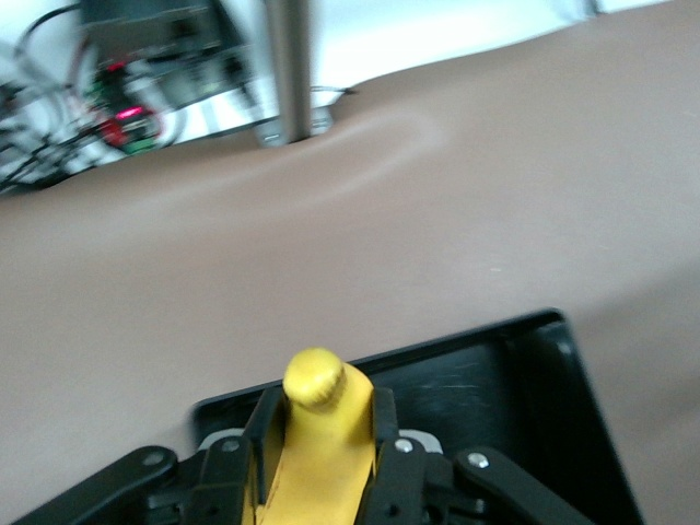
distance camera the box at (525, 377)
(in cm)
43.2
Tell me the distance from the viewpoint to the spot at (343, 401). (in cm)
15.2
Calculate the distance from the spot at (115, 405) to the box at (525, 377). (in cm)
40.7
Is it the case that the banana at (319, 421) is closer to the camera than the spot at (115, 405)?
yes
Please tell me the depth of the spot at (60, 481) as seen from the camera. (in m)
0.383
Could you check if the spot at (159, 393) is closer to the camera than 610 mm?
yes
